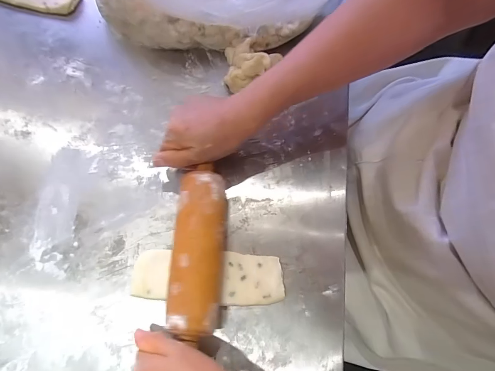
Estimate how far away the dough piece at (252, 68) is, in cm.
42.2
